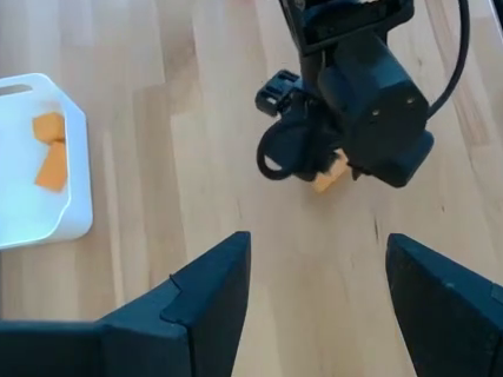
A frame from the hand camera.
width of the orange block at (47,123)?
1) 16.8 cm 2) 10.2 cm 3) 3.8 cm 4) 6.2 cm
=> 3) 3.8 cm
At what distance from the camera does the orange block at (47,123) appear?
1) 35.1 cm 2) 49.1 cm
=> 2) 49.1 cm
